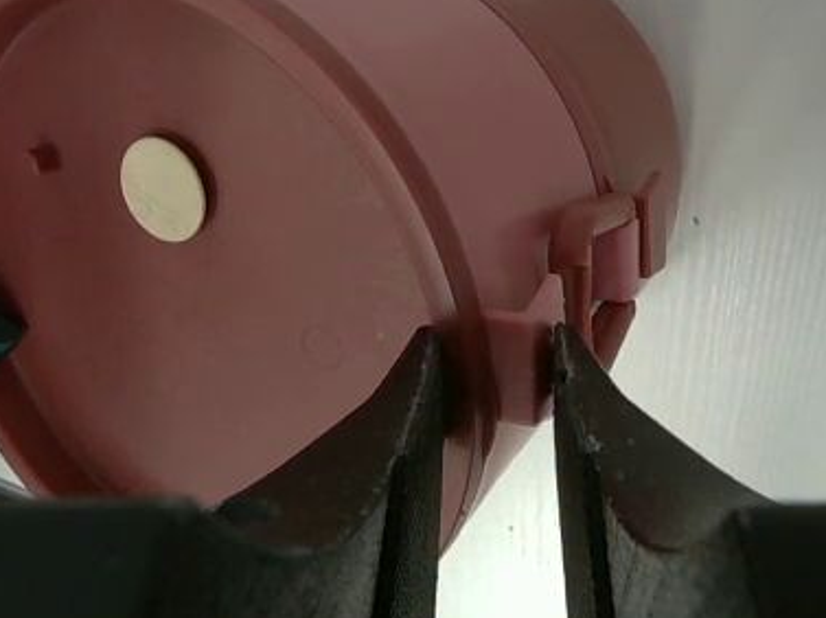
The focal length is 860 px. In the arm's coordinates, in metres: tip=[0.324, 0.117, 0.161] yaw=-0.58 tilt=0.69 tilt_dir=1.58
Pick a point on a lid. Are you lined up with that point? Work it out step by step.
Lid: at (150, 167)
Spot straight below the gripper: (497, 349)
Error right in the picture ≈ -0.072 m
Error up in the picture ≈ 0.027 m
Picture right, in the arm's axes = (cos(yaw), sin(yaw)) = (cos(-0.58), sin(-0.58)) = (0.836, -0.548)
Picture up, in the arm's axes = (-sin(yaw), cos(yaw)) = (0.548, 0.836)
Move = error right * picture right + error up * picture up = -0.072 * (0.836, -0.548) + 0.027 * (0.548, 0.836) = (-0.045, 0.062) m
Target = tip + move = (0.324, 0.117) + (-0.045, 0.062) = (0.279, 0.179) m
Length of the move = sqrt((-0.045)^2 + 0.062^2) = 0.077 m
Lined up (within 0.02 m)? 0.077 >= 0.02, so no
